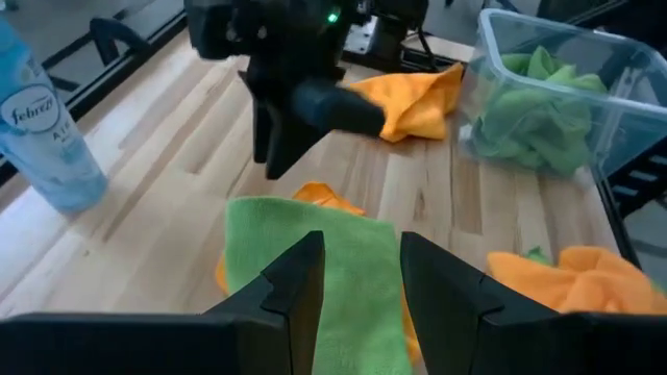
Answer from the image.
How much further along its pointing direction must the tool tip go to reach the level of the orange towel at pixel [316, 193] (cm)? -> about 28.0cm
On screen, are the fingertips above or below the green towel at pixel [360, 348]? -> above
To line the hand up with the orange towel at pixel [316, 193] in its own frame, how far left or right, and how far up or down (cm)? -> 3.5cm to the left and 8.5cm down
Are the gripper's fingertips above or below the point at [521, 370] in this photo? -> above
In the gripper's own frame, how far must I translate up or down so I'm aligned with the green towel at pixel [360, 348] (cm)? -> 16.7cm down
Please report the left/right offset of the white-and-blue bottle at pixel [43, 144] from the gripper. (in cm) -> 26.4cm to the left
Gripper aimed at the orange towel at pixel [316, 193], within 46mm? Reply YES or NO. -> NO
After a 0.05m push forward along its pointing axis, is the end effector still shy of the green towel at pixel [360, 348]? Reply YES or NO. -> YES
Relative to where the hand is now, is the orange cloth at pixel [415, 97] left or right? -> right
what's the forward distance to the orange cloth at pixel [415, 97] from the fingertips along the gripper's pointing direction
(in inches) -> about 16.9in
